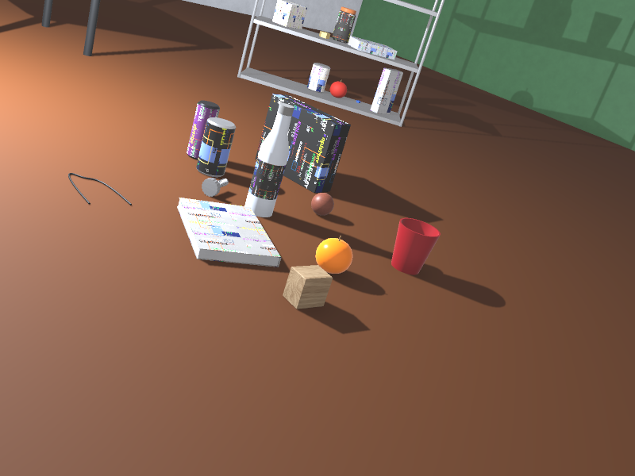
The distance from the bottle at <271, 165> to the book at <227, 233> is 20cm.
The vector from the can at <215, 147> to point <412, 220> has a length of 47cm.
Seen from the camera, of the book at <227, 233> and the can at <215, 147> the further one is the can.
